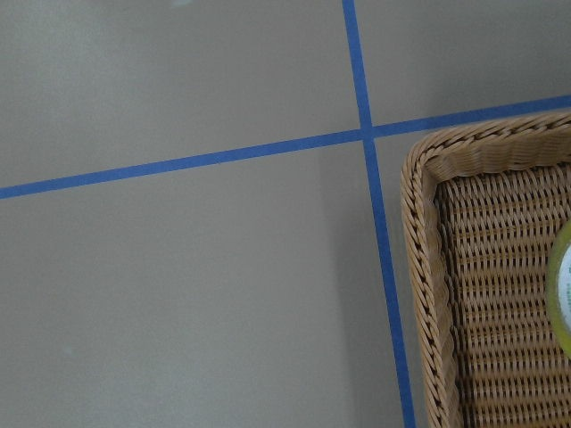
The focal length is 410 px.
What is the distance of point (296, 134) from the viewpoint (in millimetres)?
368

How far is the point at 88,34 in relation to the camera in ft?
1.251

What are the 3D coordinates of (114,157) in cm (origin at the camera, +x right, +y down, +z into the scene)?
(-15.9, -5.4, 38.4)

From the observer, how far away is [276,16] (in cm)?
36.6

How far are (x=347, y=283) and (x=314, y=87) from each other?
0.575ft

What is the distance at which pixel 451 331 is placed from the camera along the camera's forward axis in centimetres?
34.4

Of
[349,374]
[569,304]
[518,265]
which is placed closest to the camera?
[569,304]

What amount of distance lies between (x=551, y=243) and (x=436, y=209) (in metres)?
0.097

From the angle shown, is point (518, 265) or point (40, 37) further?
point (40, 37)

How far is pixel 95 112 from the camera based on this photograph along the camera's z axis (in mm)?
384

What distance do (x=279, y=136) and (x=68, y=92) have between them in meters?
0.203

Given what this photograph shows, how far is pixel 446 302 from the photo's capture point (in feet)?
1.114

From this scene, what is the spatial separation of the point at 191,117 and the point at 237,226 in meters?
0.108

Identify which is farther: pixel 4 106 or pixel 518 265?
pixel 4 106

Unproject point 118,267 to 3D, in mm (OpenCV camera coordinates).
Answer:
(-156, 49, 386)

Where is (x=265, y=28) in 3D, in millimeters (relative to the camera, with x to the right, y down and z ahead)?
(-18, -166, 367)

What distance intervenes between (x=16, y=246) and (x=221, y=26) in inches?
11.18

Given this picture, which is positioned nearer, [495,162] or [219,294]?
[495,162]

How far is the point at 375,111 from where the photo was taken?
362 mm

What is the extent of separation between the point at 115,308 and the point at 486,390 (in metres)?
0.333

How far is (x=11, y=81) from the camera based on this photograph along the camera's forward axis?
390 millimetres

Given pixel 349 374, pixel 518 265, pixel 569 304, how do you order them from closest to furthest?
pixel 569 304, pixel 518 265, pixel 349 374

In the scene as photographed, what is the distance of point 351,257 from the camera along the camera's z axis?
367 mm
